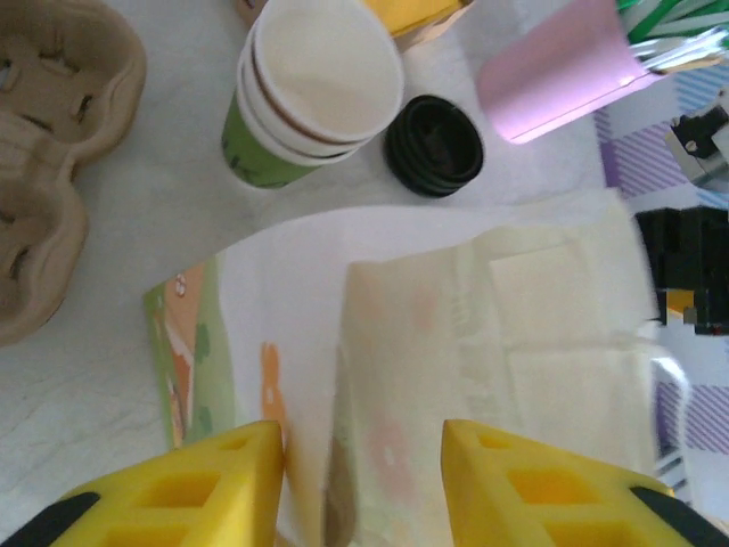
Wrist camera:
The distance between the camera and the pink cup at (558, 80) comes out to 42 centimetres.
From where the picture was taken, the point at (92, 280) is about 30 centimetres away.
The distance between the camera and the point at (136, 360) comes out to 30 centimetres.
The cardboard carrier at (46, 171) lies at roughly 25 centimetres from the camera.
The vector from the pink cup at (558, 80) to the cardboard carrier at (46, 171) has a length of 42 centimetres.
